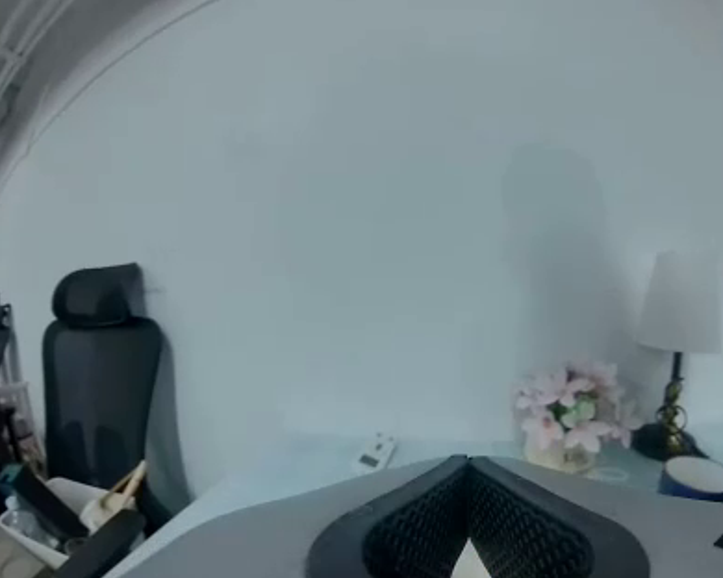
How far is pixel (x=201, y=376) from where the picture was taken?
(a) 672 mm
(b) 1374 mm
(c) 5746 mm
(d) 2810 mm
(a)
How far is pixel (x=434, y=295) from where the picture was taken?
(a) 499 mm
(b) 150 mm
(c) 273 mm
(a)
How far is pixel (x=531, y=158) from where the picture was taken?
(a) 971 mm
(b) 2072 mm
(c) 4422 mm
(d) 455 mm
(d)
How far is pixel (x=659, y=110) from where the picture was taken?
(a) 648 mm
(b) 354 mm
(b)
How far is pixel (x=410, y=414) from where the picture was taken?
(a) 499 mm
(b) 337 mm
(a)
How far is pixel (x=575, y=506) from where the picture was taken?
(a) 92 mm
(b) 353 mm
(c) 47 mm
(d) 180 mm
(c)
